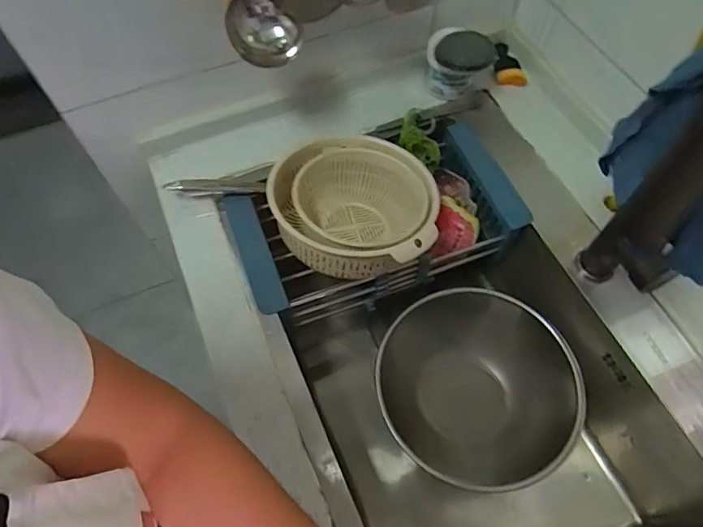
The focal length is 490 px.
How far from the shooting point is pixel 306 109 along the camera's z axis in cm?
74.1

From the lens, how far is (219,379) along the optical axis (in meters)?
0.577

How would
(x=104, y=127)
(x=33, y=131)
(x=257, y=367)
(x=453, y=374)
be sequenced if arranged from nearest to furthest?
(x=257, y=367), (x=104, y=127), (x=453, y=374), (x=33, y=131)

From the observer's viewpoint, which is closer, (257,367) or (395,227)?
(257,367)

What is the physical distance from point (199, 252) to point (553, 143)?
56.6 cm

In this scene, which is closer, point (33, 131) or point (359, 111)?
point (359, 111)

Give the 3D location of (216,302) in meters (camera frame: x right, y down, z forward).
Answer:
(-0.168, 0.048, 0.613)

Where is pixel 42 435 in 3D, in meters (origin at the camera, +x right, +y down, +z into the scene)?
(-0.147, 0.082, 0.235)

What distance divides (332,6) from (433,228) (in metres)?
0.311

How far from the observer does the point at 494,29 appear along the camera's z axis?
2.643ft

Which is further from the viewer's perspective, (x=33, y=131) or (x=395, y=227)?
(x=33, y=131)

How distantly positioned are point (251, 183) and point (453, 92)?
0.334 m

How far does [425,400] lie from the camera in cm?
74.3

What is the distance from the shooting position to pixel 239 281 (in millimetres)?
618

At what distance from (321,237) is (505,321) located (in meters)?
0.304

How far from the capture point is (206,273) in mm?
627

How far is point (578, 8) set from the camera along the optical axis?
68.6 centimetres

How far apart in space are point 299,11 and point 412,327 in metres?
0.446

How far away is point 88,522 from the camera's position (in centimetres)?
22.3

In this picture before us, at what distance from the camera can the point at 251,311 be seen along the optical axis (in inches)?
23.60

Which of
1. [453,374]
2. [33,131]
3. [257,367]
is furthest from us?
[33,131]

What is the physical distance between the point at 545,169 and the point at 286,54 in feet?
1.329

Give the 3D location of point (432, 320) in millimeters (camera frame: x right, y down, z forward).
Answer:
(116, 82, 709)
